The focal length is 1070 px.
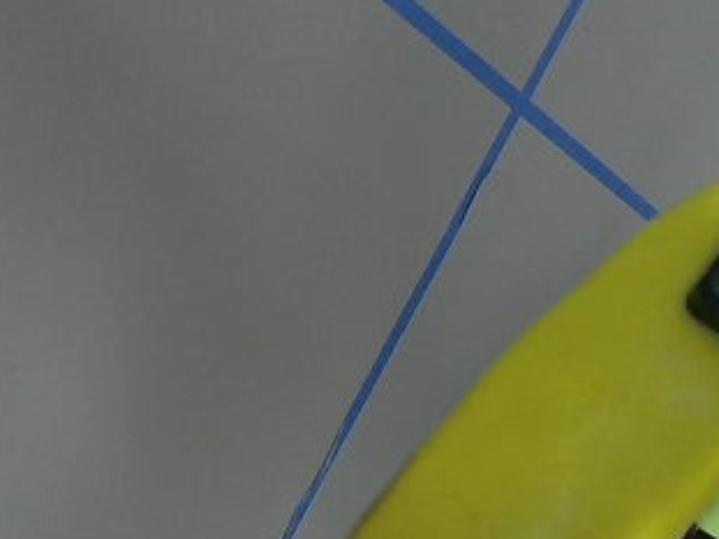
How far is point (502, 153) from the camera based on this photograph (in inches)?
24.28

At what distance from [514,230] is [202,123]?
0.253 metres

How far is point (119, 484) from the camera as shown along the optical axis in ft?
1.659

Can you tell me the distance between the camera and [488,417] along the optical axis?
16.0 centimetres

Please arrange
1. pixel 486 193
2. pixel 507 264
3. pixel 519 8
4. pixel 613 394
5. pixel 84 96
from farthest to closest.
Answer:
1. pixel 507 264
2. pixel 486 193
3. pixel 519 8
4. pixel 84 96
5. pixel 613 394

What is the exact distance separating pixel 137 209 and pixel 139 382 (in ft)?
0.289

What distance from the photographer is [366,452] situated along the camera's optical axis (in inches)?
25.01

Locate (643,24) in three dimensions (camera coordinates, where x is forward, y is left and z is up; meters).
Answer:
(0.662, -0.167, 0.145)

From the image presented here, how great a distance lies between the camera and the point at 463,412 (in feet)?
0.532

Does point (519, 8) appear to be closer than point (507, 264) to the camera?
Yes

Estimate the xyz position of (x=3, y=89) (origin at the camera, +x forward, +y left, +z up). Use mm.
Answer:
(387, 132, 67)

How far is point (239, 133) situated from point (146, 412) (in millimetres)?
139

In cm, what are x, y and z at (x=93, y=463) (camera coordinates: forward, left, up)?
(48.9, 12.3, -9.1)

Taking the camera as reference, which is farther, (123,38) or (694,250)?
(123,38)

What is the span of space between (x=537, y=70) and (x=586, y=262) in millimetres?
163

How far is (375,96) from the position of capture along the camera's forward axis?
528 millimetres

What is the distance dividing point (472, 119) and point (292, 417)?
18.6 centimetres

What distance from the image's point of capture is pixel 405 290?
603mm

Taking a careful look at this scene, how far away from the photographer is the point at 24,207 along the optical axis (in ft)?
1.353

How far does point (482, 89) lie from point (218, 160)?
17.3 centimetres

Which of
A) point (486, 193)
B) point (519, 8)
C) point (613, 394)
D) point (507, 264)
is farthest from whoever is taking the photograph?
point (507, 264)

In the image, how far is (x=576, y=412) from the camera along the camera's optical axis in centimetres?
15.8

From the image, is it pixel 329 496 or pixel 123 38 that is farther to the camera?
pixel 329 496
